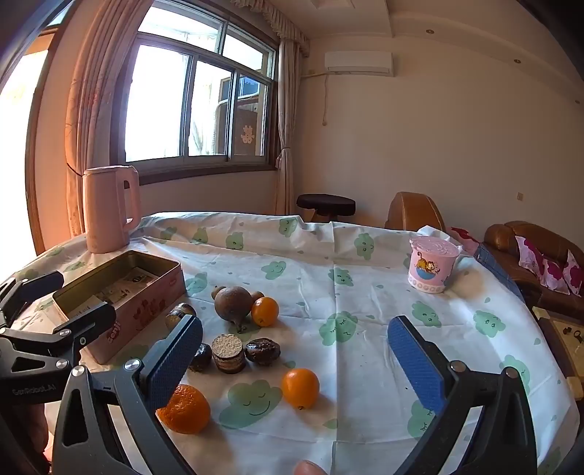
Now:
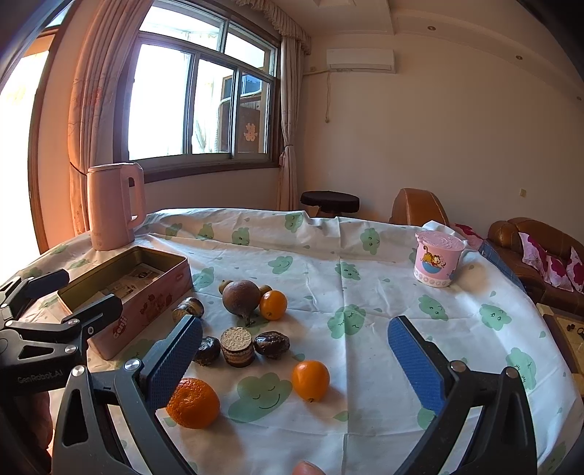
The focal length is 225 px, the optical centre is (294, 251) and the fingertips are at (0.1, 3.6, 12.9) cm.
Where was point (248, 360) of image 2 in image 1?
[239, 367]
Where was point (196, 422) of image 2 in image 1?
[187, 428]
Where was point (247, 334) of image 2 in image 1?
[238, 341]
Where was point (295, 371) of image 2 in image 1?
[284, 379]
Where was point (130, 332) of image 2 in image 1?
[123, 337]
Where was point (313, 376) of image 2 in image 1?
[303, 384]
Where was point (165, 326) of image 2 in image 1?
[158, 332]
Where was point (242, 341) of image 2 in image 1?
[233, 348]
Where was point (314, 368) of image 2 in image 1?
[304, 376]
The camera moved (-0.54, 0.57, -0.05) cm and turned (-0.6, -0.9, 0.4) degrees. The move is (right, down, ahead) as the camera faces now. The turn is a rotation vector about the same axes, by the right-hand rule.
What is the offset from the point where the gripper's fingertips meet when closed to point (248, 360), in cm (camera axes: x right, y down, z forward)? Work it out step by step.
Same point in image 1: (239, 367)
Lens distortion: too large to triangulate
Depth: about 20.1 cm
Right of the camera: about -4.5 cm
Down from the camera: about 10.8 cm
From the fingertips = (right, down, depth) - fingertips = (-4.5, 10.8, 20.1) - (0.1, 3.6, 12.9) = (-4.6, 7.2, 7.2) cm
Is that point where the fingertips would close? no
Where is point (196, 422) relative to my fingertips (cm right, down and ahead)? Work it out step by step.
Same point in image 1: (187, 428)
Lens distortion: too large to triangulate
Depth: about 12.0 cm
Right of the camera: about -7.4 cm
Down from the camera: about 12.8 cm
From the fingertips = (right, down, depth) - fingertips = (-7.4, 12.8, 12.0) - (0.1, 3.6, 12.9) = (-7.5, 9.2, -0.9) cm
Is that point where the fingertips would close? no
